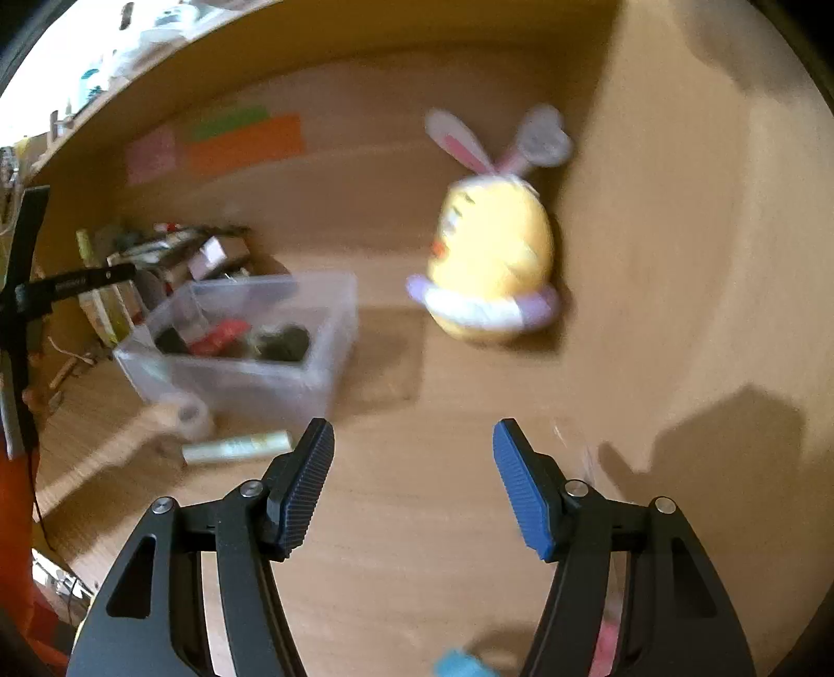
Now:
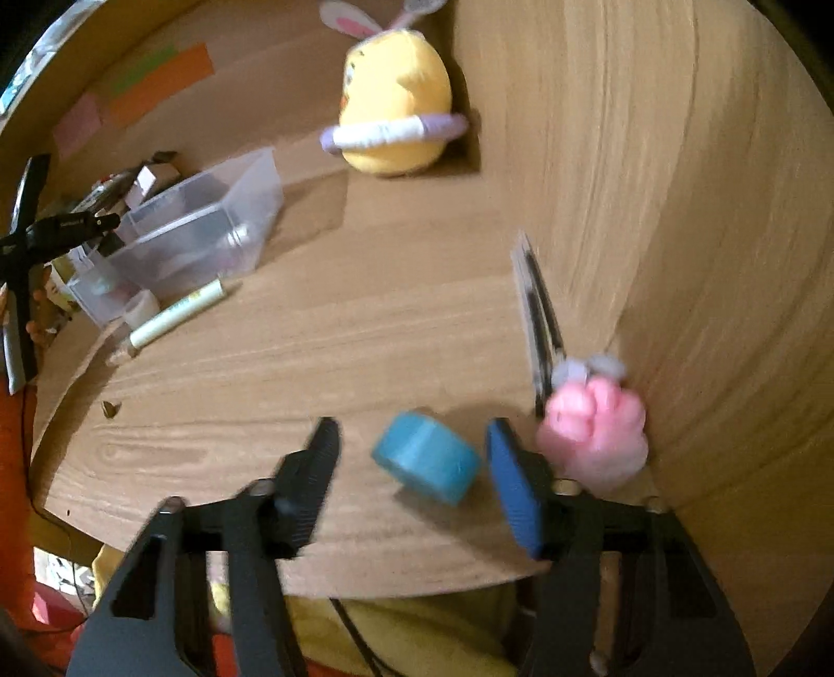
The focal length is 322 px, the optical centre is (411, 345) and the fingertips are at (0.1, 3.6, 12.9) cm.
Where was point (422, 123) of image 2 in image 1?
[518, 309]
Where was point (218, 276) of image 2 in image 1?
[286, 426]
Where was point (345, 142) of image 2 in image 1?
[437, 309]
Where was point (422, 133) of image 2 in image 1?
[518, 324]
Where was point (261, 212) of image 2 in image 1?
[336, 355]
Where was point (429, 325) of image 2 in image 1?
[489, 553]
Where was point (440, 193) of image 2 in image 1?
[519, 380]
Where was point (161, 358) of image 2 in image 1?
[215, 485]
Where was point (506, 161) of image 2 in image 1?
[592, 360]
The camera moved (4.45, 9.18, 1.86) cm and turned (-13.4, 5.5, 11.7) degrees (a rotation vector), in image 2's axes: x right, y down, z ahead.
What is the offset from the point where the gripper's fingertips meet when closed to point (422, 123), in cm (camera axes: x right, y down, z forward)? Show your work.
Same point in image 1: (518, 309)
Lens distortion: too large to triangulate
Estimated depth ≈ 23.7 cm
Right of the camera ≈ 1.0 cm
Down from the camera ≈ -19.8 cm
Offset = (right, down, depth) - fingertips = (1.0, -19.8, 23.7) - (0.1, 3.6, 12.9) = (0.9, -23.4, 10.8) cm
Would closing now pinch that exact spot? no
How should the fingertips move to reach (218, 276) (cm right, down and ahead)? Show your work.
Same point in image 1: (286, 426)
Lens distortion: too large to triangulate
Estimated depth ≈ 24.9 cm
Right of the camera ≈ -17.4 cm
Down from the camera ≈ -6.2 cm
Offset = (right, down, depth) - fingertips = (-17.4, -6.2, 24.9) - (0.1, 3.6, 12.9) = (-17.5, -9.8, 12.0) cm
Would closing now pinch that exact spot? no
